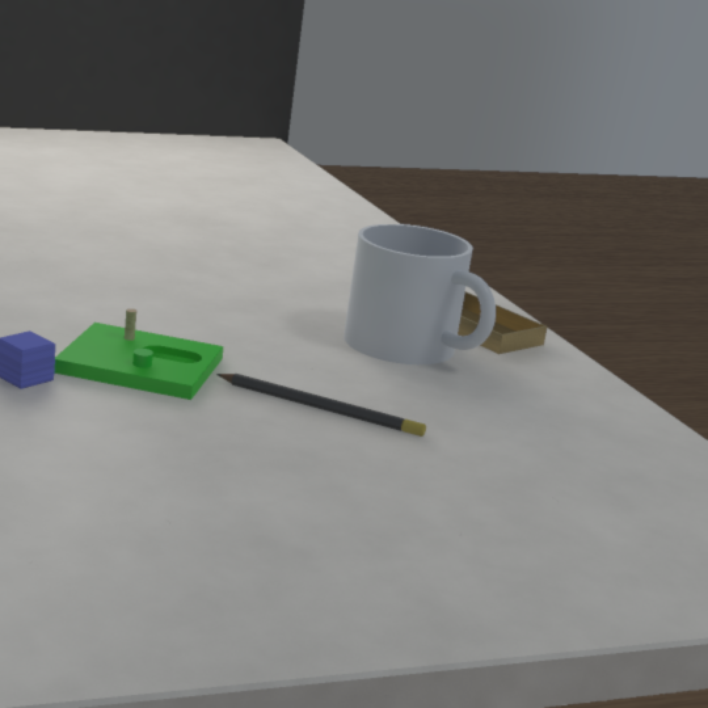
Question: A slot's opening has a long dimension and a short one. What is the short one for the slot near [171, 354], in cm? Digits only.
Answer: 2.2

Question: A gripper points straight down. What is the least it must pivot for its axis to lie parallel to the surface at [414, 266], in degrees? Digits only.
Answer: 0

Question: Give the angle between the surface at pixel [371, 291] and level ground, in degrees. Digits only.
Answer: 90

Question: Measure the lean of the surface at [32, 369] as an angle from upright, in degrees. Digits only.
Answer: 0

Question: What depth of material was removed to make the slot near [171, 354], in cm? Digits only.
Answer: 0.5

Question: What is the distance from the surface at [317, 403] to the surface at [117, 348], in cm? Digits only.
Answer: 14.0

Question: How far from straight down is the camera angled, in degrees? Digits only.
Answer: 70

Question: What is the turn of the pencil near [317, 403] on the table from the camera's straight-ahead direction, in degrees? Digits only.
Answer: 73

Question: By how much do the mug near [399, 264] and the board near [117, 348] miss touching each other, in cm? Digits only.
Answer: 10.4

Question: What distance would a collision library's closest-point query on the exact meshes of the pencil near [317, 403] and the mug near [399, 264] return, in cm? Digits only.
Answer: 10.5

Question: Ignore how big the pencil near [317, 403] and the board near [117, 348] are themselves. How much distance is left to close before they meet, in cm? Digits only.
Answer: 0.6

